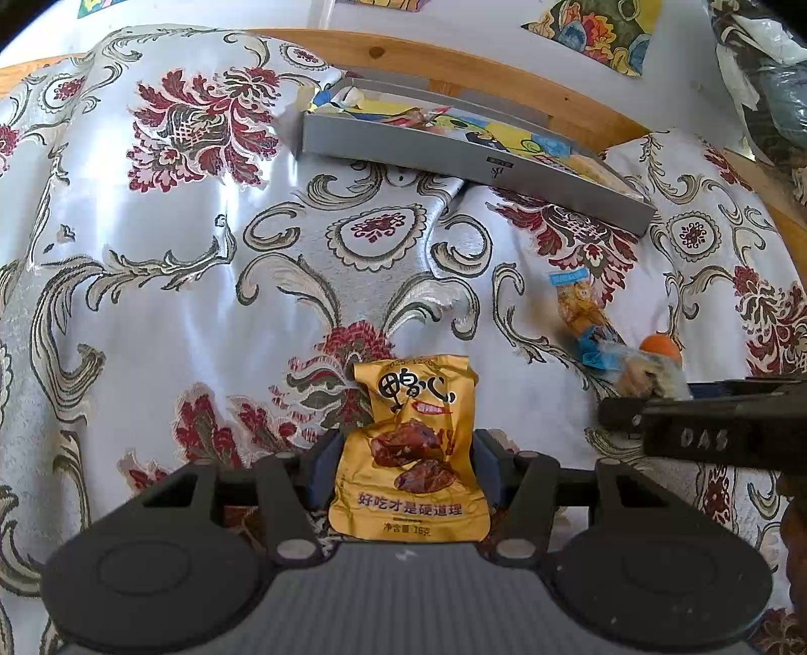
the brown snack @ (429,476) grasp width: 1.3cm.
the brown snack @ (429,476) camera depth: 14.1cm.
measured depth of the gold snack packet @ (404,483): 13.8cm.
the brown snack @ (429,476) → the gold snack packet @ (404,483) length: 1.0cm.
